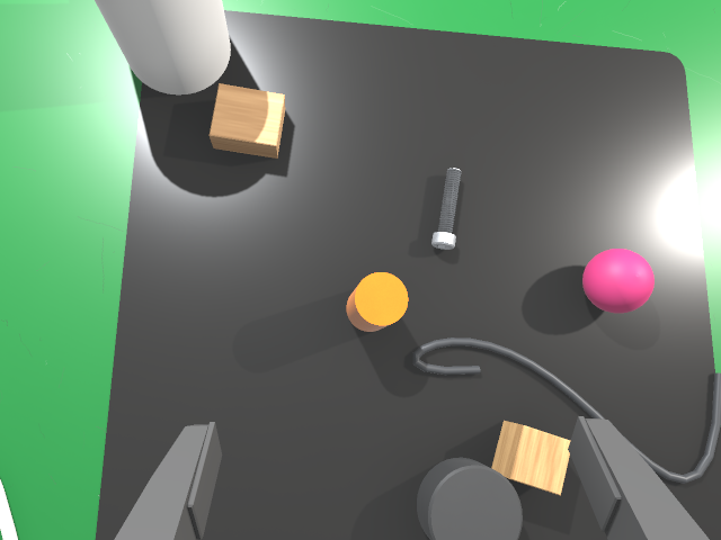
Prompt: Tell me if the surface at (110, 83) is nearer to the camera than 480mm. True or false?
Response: true

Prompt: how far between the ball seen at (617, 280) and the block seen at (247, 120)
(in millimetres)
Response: 255mm

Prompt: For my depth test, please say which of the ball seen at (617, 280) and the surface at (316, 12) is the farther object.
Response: the surface at (316, 12)

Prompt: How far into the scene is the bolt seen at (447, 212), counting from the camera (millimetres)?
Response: 364mm

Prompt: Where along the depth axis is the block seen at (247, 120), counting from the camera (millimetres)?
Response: 348mm

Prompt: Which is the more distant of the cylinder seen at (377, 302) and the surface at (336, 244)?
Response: the surface at (336, 244)

